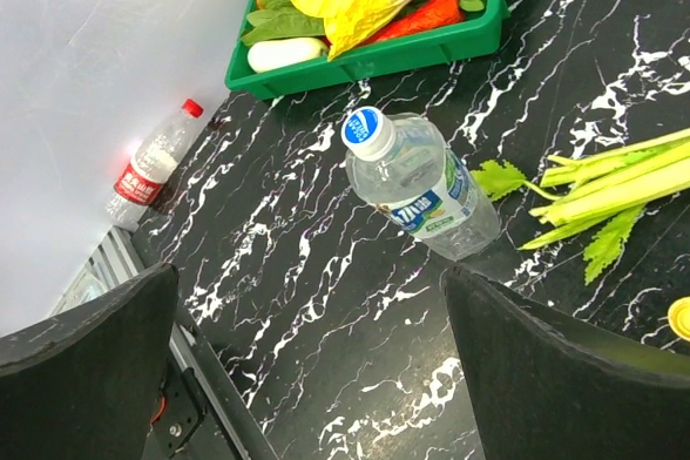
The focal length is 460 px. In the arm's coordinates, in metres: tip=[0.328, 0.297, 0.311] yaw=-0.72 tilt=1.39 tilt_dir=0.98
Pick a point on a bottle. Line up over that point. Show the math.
Bottle: at (404, 170)
Spot straight below the gripper: (523, 382)
Gap right in the picture ≈ -0.015 m
Gap up in the picture ≈ 0.112 m
Picture right, in the arm's axes = (cos(yaw), sin(yaw)) = (cos(-0.72), sin(-0.72)) = (0.752, -0.659)
Picture up, in the arm's axes = (-sin(yaw), cos(yaw)) = (0.659, 0.752)
Move = gap right × picture right + gap up × picture up = -0.015 × (0.752, -0.659) + 0.112 × (0.659, 0.752) = (0.063, 0.094) m
Target = tip + move = (0.328, 0.297) + (0.063, 0.094) = (0.391, 0.391) m
Distance to move = √(0.063² + 0.094²) = 0.113 m
Already lined up (within 0.02 m)? 0.113 ≥ 0.02, so no
